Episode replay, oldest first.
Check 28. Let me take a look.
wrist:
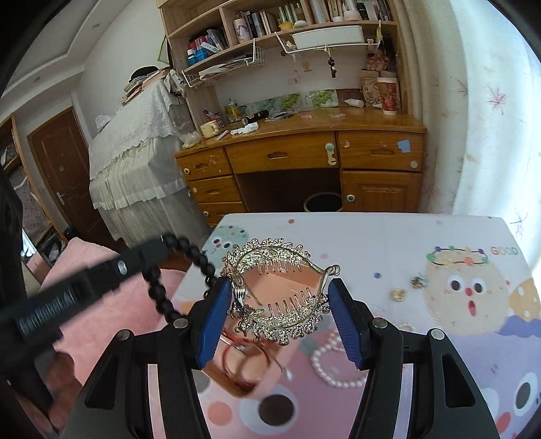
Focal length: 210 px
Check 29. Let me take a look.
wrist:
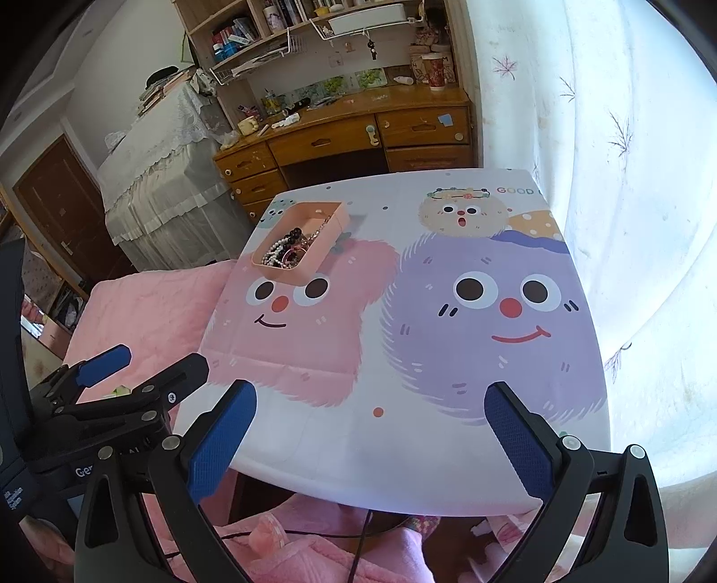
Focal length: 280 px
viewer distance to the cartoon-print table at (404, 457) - 29.1 cm.
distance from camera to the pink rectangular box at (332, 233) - 51.3 cm.
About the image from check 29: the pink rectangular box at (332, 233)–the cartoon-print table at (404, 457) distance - 40.4 cm.
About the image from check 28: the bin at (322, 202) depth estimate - 119.4 cm.
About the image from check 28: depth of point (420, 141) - 58.1 cm.
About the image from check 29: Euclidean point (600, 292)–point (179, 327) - 103.4 cm.
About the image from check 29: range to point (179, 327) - 72.3 cm.
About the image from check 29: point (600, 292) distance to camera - 29.1 cm.
